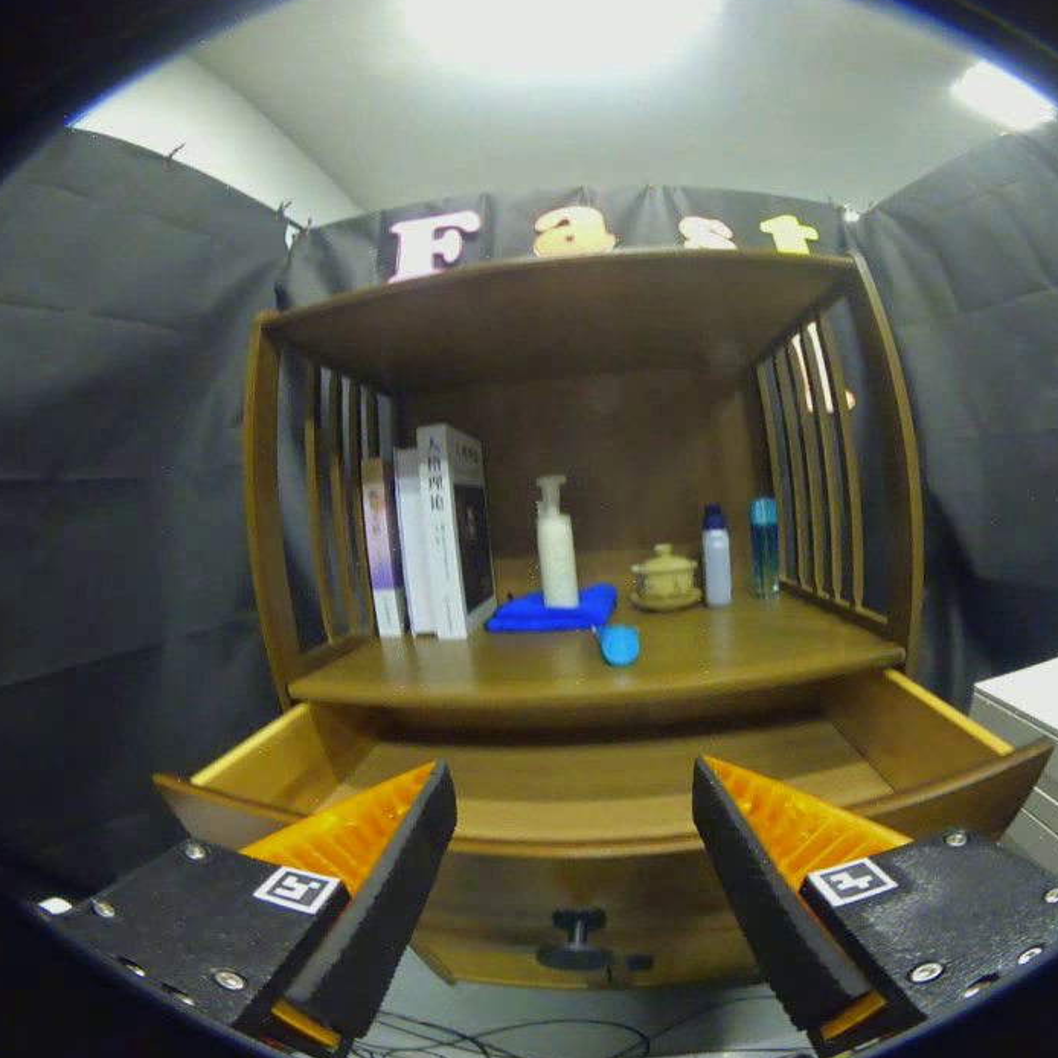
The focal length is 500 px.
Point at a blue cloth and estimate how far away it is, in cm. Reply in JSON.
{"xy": [522, 616], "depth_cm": 56.0}
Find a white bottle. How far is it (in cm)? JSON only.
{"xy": [555, 525], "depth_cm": 59.1}
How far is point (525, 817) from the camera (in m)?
0.342
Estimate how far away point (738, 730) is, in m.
0.445
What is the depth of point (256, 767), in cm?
28.3
